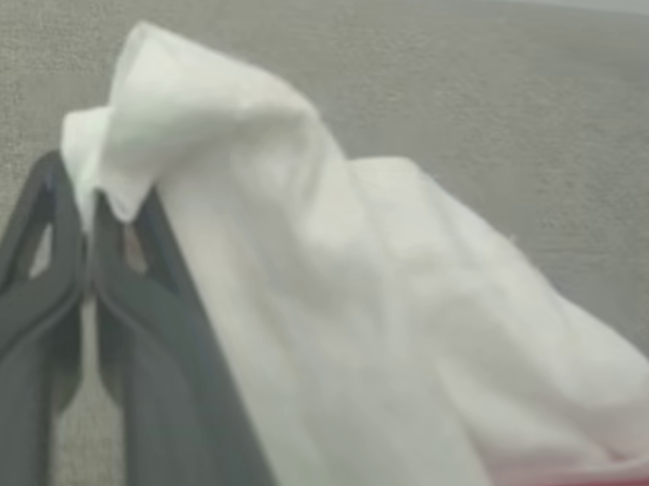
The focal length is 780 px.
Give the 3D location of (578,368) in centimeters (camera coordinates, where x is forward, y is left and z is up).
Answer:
(13.4, -3.7, -1.8)

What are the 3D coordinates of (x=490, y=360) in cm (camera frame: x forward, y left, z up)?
(13.3, -2.4, -1.7)

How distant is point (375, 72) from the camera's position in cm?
40.0

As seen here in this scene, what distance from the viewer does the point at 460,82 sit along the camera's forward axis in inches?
16.34

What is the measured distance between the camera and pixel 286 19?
42.4 cm

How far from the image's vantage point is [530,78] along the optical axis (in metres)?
0.439

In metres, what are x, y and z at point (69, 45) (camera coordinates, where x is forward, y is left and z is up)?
(0.344, 0.117, 0.091)

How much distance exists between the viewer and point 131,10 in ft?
1.280

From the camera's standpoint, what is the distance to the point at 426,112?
383 millimetres

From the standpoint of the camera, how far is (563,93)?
1.432 feet

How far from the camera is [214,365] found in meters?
0.073

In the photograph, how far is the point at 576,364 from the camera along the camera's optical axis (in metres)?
0.134
